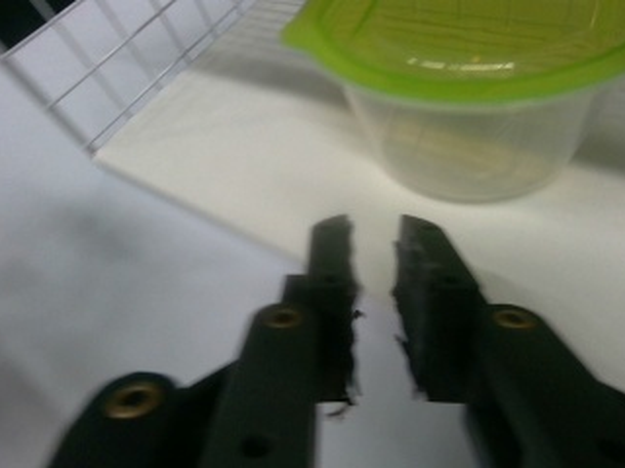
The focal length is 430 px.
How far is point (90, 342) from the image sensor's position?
17.8 cm

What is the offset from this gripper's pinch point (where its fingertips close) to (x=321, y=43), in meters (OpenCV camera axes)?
(-0.011, -0.061, 0.009)

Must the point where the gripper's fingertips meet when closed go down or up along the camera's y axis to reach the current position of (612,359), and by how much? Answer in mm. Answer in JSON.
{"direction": "down", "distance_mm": 29}

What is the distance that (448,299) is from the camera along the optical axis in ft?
0.248

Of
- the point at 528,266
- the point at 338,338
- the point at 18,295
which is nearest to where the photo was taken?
the point at 338,338

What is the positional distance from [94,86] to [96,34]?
0.078 metres

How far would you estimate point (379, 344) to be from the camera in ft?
0.481

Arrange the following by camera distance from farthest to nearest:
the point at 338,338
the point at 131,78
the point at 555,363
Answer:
the point at 131,78, the point at 338,338, the point at 555,363

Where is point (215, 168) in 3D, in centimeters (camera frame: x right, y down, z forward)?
(-4.4, -3.0, 19.7)

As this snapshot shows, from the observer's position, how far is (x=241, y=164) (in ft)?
0.637

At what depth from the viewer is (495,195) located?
15.1 centimetres

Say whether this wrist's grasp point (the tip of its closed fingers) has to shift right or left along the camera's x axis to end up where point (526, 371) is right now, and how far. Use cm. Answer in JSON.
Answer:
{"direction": "right", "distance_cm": 1.6}

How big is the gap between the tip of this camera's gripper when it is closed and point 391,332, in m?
0.048

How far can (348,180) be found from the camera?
6.80 inches

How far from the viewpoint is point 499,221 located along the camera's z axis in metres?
0.145

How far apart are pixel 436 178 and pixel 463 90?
0.064 metres

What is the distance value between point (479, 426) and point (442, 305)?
21 millimetres

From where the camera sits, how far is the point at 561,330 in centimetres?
12.1

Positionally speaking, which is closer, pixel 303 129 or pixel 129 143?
pixel 303 129

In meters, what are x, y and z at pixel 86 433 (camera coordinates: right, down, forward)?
(-0.028, 0.025, 0.054)

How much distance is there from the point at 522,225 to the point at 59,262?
0.672ft

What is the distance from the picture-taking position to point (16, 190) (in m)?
0.250

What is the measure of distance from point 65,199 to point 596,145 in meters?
0.252

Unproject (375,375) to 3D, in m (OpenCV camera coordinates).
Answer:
(0.021, 0.047, 0.141)

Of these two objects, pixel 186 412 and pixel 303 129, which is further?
pixel 303 129

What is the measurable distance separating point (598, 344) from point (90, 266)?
0.669 ft

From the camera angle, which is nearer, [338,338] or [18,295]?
[338,338]
